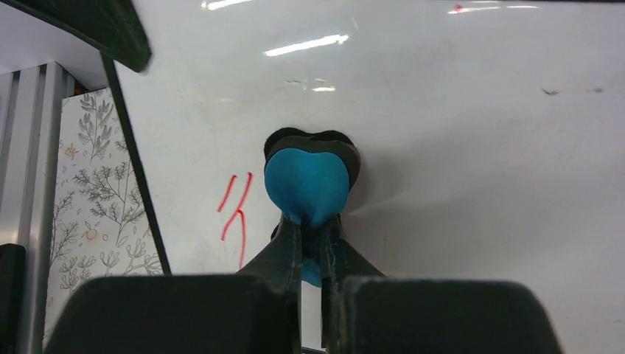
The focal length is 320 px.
Roughly how much farther back than the eraser at column 307, row 185 is the point at column 257, row 228 (millimeters)? Digits only.
Answer: 50
The eraser at column 307, row 185 and the point at column 575, row 87: distance (millimeters)? Digits only.
Answer: 98
depth from camera for the board at column 480, row 147
Answer in millimeters. Digits only.
Answer: 123
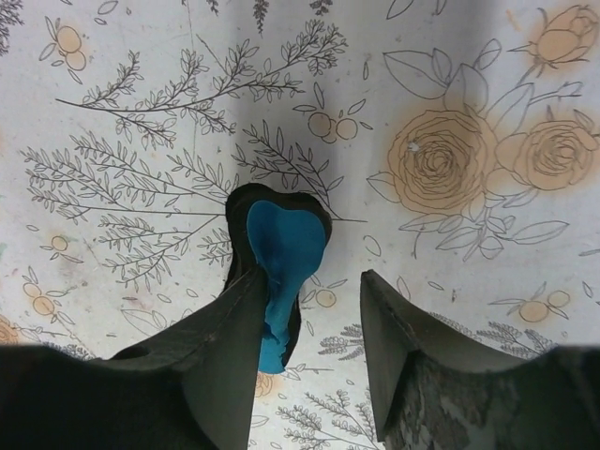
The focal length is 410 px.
Roughly how much farther back than the point at column 271, row 342 is the point at column 114, row 304 (millimeters)? Digits only.
Answer: 53
The eraser at column 287, row 244 and the point at column 345, row 192: distance (millimeters)? Digits only.
Answer: 33
depth from camera for the eraser at column 287, row 244
Answer in millimeters. Digits only.
Answer: 152
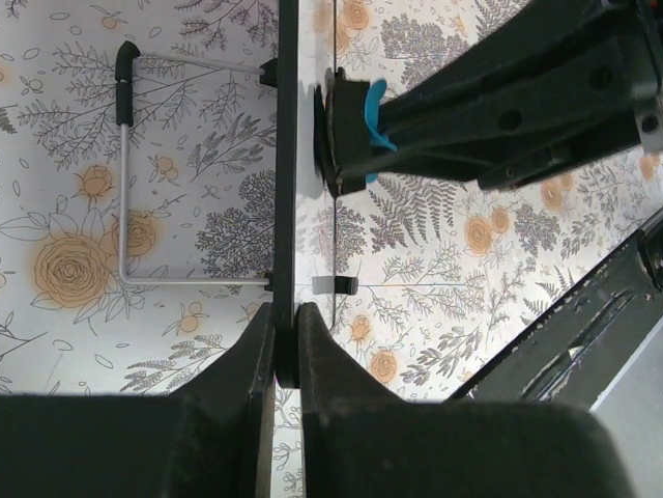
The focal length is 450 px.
Roughly how much farther back than the point at column 566, row 68 is the point at column 167, row 218 (millimeters)? Digits only.
Answer: 118
The point at column 3, row 98 and the point at column 103, row 229: distance (millimeters)? Digits only.
Answer: 92
depth from camera for the point at column 568, row 378
Answer in millimeters. Digits only.
Answer: 506
